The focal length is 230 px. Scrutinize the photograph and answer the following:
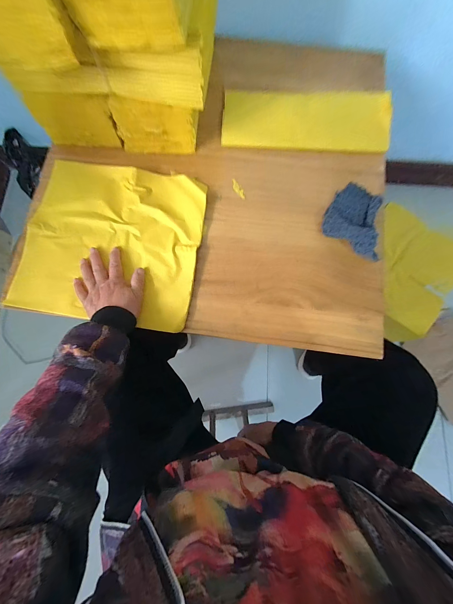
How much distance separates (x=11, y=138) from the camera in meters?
0.81

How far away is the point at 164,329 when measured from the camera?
1.300 feet

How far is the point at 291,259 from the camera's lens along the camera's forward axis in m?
0.43

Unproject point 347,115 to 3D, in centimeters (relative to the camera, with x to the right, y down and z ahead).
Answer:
(23.8, -36.6, 45.9)

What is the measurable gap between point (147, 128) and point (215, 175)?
0.14 m

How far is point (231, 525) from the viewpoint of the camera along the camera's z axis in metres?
0.20

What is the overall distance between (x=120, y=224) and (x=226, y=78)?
403 mm

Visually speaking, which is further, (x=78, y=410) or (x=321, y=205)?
(x=321, y=205)

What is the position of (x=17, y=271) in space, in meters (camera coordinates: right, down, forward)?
(-0.378, -0.055, 0.424)

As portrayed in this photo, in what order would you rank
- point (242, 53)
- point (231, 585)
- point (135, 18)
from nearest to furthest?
point (231, 585) → point (135, 18) → point (242, 53)

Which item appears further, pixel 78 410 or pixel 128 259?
pixel 128 259

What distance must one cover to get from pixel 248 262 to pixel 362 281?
20.2 cm

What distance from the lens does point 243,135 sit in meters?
0.47

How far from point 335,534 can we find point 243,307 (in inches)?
10.93

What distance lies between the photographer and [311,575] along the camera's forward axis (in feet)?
0.50

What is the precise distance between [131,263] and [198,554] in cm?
39.1

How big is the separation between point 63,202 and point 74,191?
30mm

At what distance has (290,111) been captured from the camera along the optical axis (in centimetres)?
46.7

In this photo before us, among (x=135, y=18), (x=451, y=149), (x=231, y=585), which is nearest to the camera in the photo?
(x=231, y=585)

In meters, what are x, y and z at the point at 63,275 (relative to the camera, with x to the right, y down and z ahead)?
(-0.292, -0.047, 0.419)

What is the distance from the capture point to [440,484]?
0.81 m

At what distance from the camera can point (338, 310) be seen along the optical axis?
0.41 meters

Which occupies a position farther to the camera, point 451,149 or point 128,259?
point 451,149
